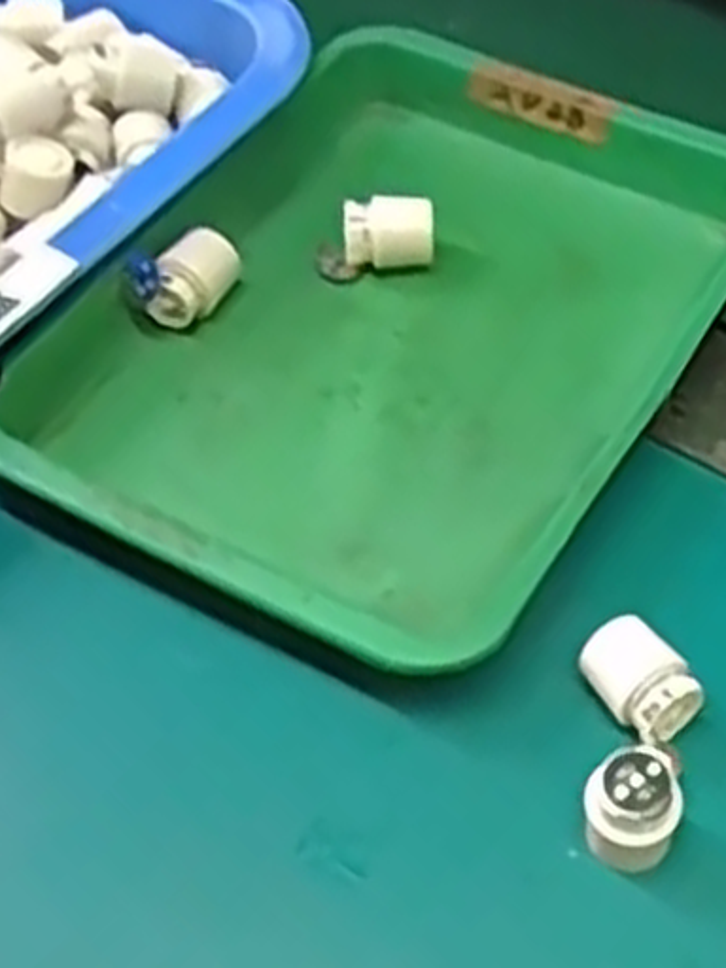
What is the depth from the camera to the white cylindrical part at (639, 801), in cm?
33.0
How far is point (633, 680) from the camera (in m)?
0.34
